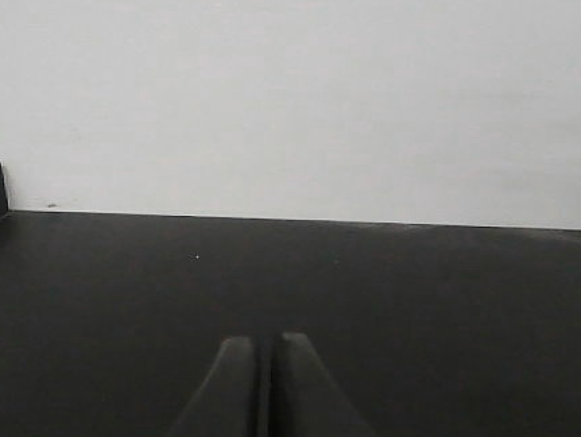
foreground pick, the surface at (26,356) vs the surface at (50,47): The surface at (26,356).
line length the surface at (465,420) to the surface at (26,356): 36 cm.
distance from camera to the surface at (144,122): 84 cm.
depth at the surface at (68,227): 83 cm.
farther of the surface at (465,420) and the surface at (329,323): The surface at (329,323).
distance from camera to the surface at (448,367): 58 cm.
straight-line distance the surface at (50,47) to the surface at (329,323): 48 cm.
